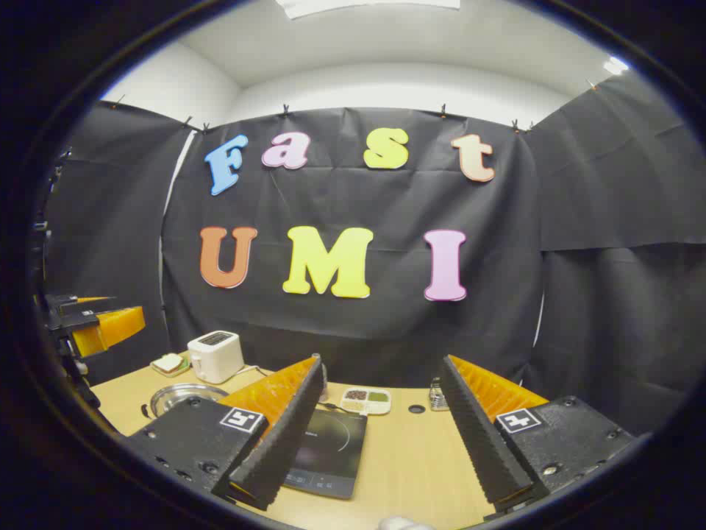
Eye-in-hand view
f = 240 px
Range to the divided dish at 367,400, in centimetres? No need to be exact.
66 centimetres

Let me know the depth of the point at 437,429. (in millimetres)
481 millimetres

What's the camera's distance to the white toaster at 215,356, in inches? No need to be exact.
26 inches

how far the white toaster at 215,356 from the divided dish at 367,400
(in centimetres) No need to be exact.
54 centimetres

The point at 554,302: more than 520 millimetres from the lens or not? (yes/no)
yes

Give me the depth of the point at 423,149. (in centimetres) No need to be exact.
93 centimetres

